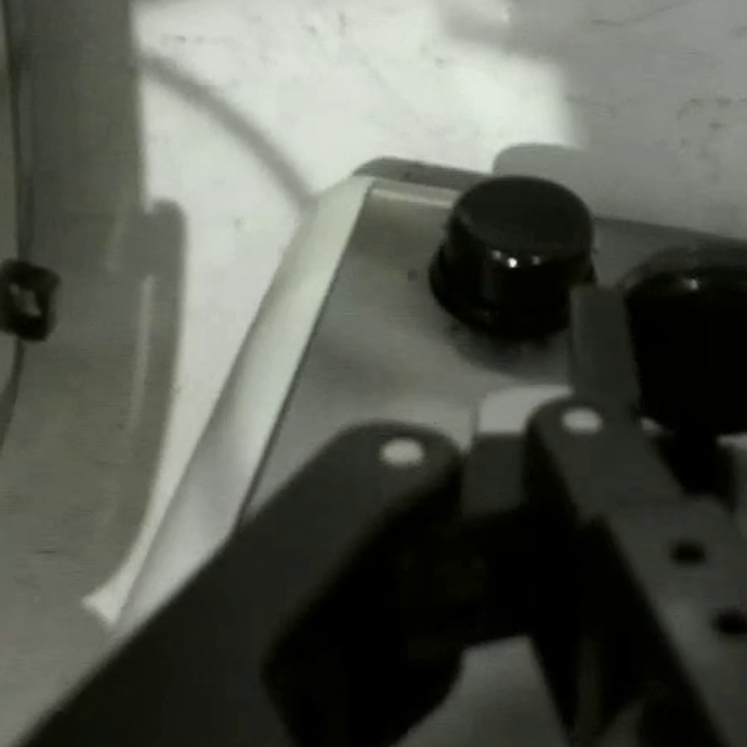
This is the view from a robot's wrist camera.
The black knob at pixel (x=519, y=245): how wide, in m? 0.026
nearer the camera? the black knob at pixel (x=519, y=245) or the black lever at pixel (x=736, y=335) black lever
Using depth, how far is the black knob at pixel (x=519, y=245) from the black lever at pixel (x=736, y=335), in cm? 4.8
